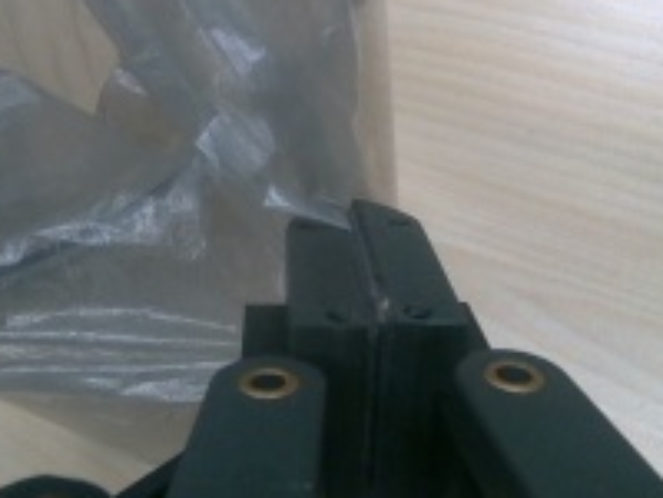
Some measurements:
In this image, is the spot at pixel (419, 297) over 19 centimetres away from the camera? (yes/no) no
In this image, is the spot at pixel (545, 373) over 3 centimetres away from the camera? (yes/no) yes
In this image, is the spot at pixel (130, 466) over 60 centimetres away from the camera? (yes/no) no
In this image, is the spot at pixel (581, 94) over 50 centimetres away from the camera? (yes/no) no
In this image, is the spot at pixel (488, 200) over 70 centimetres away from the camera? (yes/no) no
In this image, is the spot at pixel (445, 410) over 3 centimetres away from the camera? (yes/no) yes
